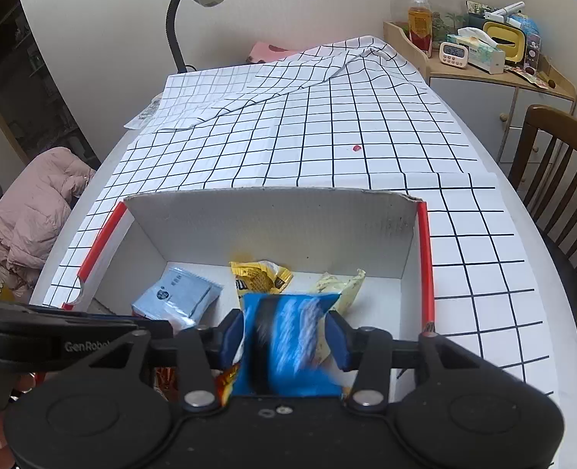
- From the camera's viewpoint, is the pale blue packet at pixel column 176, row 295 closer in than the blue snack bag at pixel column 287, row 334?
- no
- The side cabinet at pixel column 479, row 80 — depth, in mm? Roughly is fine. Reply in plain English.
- Roughly 535 mm.
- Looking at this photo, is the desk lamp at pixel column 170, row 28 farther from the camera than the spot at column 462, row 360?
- yes
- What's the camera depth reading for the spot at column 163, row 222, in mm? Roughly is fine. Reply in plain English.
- It's 278 mm away.
